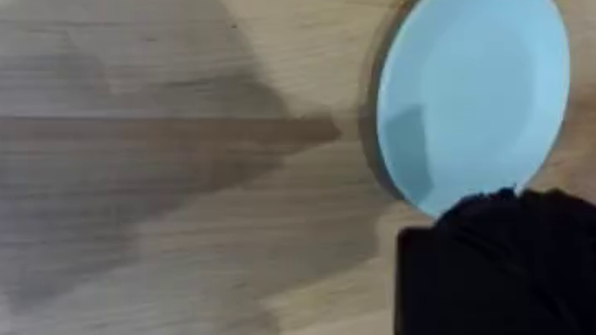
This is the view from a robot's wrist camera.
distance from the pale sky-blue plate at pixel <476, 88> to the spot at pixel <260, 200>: 11.0 cm
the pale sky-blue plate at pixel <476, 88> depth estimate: 26.2 cm
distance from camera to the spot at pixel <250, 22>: 21.1 cm
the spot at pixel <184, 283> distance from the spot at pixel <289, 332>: 5.5 cm
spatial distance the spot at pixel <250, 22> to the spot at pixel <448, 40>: 8.7 cm
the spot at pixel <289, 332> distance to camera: 25.6 cm
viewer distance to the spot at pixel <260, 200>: 23.2 cm
